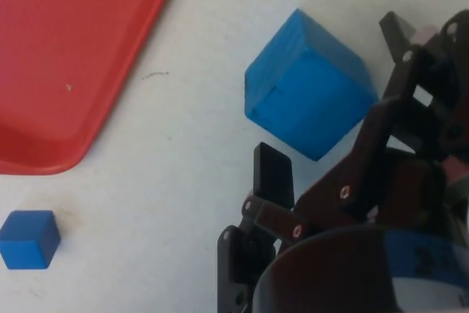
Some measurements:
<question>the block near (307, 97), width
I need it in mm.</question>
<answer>66 millimeters</answer>
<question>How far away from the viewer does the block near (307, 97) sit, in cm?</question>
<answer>23.9 centimeters</answer>
